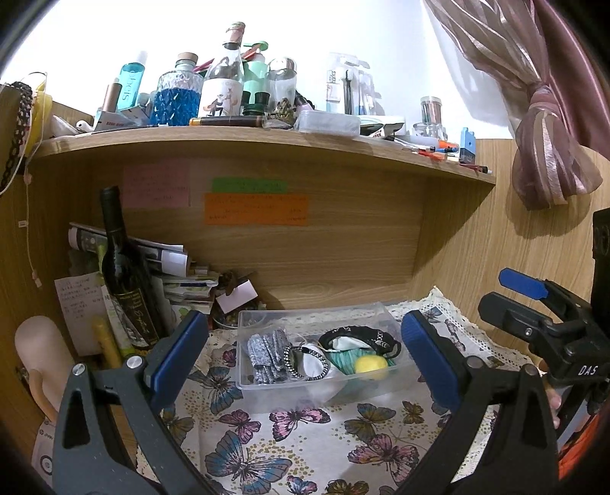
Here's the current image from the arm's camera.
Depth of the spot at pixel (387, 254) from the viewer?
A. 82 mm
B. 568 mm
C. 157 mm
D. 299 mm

B

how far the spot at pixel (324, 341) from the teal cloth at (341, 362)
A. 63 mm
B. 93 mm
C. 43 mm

C

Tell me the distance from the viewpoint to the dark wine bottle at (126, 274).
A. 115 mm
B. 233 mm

B

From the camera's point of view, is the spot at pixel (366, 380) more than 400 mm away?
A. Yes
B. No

B

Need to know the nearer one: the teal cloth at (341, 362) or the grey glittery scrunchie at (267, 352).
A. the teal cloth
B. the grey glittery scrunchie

B

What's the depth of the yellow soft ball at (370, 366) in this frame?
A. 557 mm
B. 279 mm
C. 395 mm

B

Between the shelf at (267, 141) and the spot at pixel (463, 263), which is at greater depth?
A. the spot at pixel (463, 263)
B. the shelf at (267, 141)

A

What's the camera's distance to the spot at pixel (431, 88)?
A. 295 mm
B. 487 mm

B

